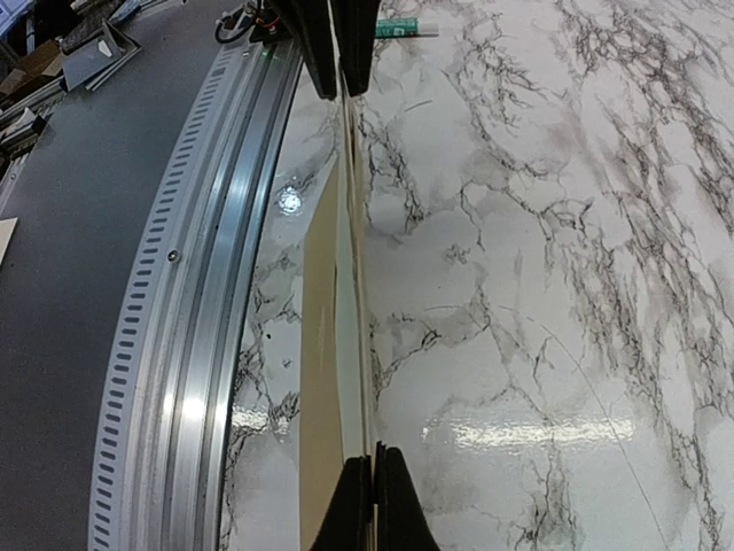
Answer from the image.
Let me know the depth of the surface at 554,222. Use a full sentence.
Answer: Along the camera's viewing axis, the surface at 554,222 is 0.255 meters out.
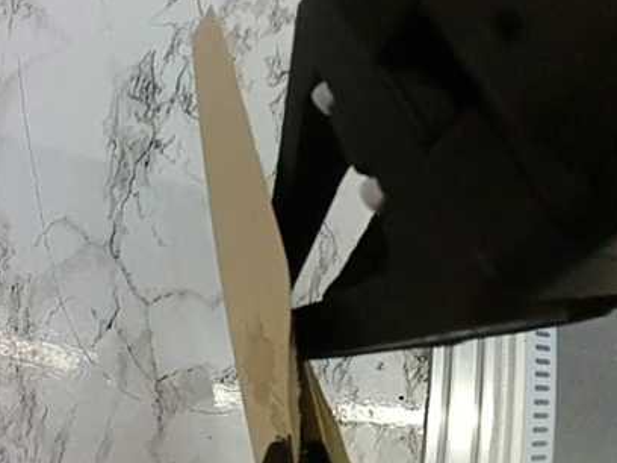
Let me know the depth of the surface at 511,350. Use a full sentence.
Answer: Along the camera's viewing axis, the surface at 511,350 is 0.352 meters out.
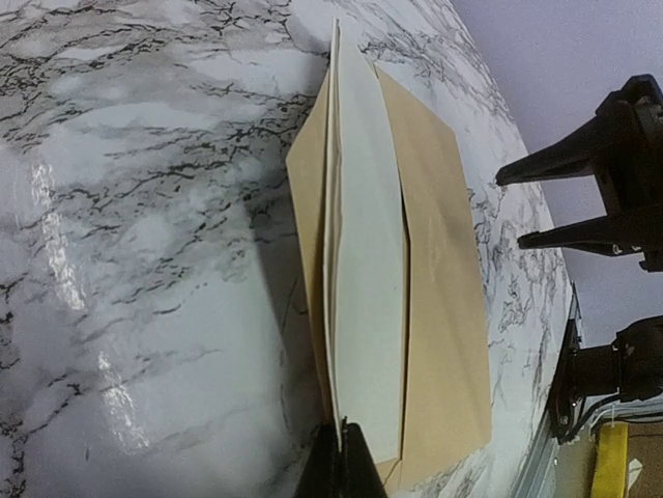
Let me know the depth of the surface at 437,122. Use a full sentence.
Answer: Along the camera's viewing axis, the surface at 437,122 is 0.227 meters out.
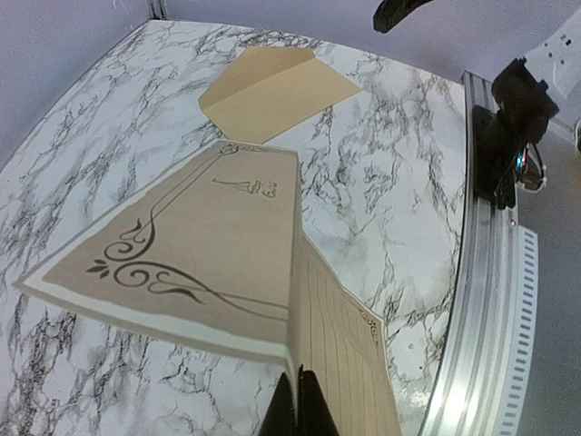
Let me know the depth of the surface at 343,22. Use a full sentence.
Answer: Along the camera's viewing axis, the surface at 343,22 is 0.492 meters out.
